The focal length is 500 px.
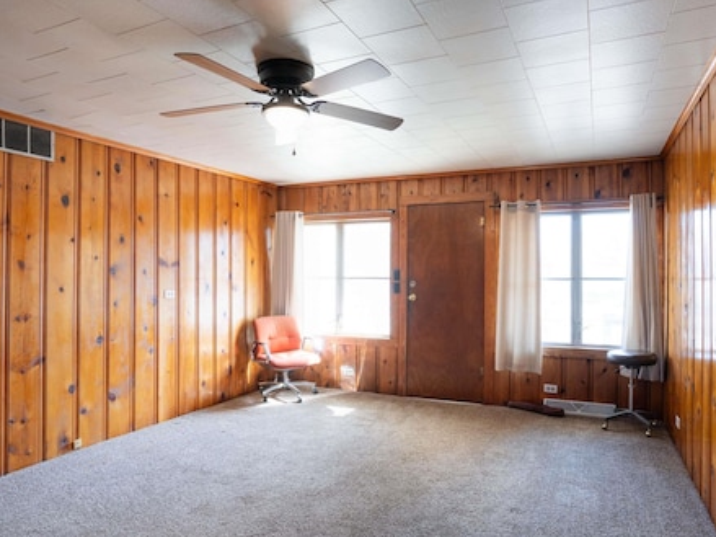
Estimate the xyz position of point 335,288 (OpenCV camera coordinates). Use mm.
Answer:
(-270, 241, 6114)

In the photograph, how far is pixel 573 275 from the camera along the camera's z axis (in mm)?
4911

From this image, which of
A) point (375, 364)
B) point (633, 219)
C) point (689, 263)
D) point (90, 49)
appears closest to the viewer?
point (90, 49)

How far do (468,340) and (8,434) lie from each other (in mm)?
3997

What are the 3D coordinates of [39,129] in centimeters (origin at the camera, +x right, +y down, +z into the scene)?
(-230, -101, 370)

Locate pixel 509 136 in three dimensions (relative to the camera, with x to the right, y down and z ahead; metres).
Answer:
(1.21, -1.05, 3.90)

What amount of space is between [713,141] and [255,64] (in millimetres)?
2473

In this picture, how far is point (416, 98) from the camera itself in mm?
3076

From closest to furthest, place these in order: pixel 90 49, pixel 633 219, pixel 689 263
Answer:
pixel 90 49, pixel 689 263, pixel 633 219

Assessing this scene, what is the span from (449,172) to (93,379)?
3.84m

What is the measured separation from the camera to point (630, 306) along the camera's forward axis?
176 inches

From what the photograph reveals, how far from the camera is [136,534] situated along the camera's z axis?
2.62 meters

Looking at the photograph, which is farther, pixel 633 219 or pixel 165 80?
pixel 633 219

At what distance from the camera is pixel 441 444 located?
12.8ft

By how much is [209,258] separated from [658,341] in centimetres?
441

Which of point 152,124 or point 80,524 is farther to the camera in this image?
point 152,124

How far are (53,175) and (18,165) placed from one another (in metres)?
0.24

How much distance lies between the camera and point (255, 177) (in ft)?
18.7

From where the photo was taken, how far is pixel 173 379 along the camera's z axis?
15.9 ft

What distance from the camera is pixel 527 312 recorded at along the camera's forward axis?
4868 millimetres

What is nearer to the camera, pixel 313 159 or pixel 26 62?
pixel 26 62

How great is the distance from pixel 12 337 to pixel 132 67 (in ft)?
7.00

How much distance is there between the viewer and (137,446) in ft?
13.1
